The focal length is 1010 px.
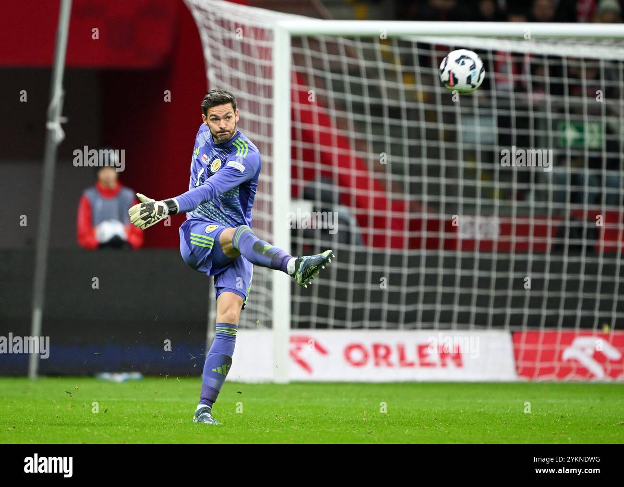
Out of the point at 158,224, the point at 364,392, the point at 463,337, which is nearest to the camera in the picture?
the point at 364,392

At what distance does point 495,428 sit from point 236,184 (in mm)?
2175

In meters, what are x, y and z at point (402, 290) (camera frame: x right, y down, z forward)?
(0.98, 0.51, 10.93)

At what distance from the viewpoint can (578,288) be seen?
10953 millimetres

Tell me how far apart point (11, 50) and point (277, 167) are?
4334 millimetres

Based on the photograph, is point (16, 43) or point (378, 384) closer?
point (378, 384)

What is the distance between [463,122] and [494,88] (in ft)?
3.36

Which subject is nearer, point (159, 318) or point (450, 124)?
point (159, 318)

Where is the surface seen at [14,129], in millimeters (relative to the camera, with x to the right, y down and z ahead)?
(-4298, -1648, 14570)

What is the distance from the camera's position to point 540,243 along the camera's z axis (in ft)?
39.6

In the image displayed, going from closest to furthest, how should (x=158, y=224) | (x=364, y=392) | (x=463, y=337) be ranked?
(x=364, y=392) < (x=463, y=337) < (x=158, y=224)

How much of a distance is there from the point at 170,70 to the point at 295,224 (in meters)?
3.01

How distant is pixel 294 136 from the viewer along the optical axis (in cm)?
1229

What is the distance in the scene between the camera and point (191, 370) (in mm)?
10375

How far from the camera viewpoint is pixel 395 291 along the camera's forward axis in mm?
10914

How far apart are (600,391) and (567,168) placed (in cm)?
350

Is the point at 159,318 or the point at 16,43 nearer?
the point at 159,318

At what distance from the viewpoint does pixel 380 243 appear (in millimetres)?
12375

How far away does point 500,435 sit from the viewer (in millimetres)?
5801

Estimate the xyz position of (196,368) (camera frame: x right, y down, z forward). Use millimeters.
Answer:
(-1212, 1312, 10539)

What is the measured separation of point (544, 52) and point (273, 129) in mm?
3207

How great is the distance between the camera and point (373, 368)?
10.5 meters

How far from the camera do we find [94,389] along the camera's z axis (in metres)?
9.01
